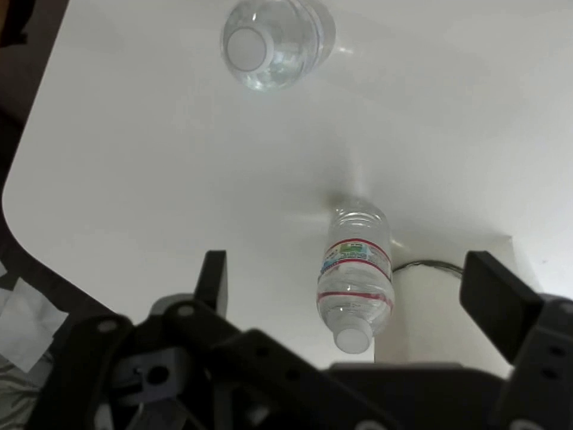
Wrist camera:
Q1. depth of the roll at column 433, row 322
(in centimeters)
A1. Roughly 40.8 centimetres from the viewpoint.

Q2. Looking at this photo, what's the depth of the spot at pixel column 551, row 61? (in centimeters)
A2. 39.9 centimetres from the camera.

Q3. I'd like the distance from the camera to the spot at pixel column 534, row 40. (in centimeters)
A3. Around 39.5 centimetres.

Q4. How much distance separates the camera from the spot at pixel column 426, row 51? (in centimeters)
A4. Looks like 41.2 centimetres.

Q5. which is nearer, the spot at pixel column 332, row 25 or the spot at pixel column 34, row 69
A5. That would be the spot at pixel column 332, row 25.

Q6. Give the 3D distance separating the roll at column 433, row 322 and the spot at pixel column 34, row 69. (in centimeters)
A6. Approximately 139.2 centimetres.

